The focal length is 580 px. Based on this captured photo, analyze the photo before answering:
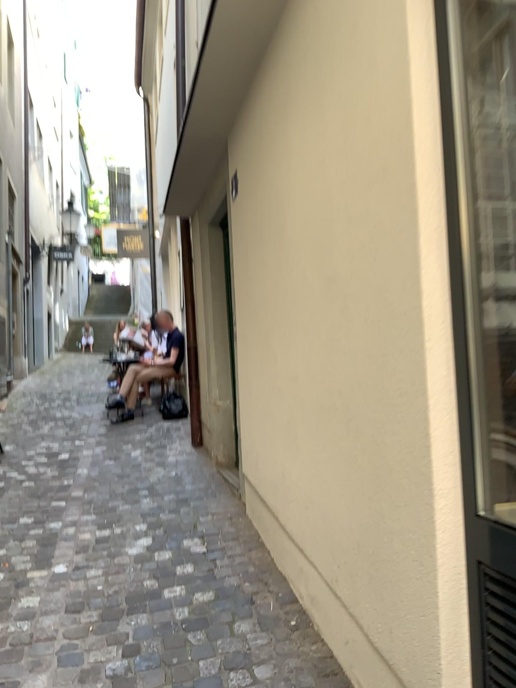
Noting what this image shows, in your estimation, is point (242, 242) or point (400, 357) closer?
point (400, 357)

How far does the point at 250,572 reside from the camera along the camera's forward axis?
9.22 ft

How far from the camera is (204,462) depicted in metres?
4.91

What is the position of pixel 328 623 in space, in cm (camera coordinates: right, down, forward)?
(26, 105, 214)

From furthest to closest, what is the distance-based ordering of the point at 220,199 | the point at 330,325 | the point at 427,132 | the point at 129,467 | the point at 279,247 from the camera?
1. the point at 129,467
2. the point at 220,199
3. the point at 279,247
4. the point at 330,325
5. the point at 427,132

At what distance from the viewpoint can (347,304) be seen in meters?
1.87

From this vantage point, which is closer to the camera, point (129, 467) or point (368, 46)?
point (368, 46)

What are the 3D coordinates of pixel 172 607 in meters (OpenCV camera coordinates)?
(-0.38, 1.16, 2.51)

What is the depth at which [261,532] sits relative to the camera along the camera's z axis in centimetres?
316

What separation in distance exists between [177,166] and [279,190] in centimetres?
197

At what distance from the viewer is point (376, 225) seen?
162 centimetres

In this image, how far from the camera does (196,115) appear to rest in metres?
3.51

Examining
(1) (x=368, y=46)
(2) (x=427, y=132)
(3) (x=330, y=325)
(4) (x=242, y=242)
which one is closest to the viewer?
(2) (x=427, y=132)

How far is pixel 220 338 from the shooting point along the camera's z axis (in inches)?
189

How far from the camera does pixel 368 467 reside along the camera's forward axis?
5.70ft

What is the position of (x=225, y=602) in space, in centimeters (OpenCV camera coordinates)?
(-15, 114, 254)

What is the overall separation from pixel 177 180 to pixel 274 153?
6.89ft

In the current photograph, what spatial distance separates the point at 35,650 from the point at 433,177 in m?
2.24

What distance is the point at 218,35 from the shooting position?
2670mm

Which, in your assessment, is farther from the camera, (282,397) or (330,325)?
(282,397)

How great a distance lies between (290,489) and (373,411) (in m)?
1.05

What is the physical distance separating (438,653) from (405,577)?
196 millimetres

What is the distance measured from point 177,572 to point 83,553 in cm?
61
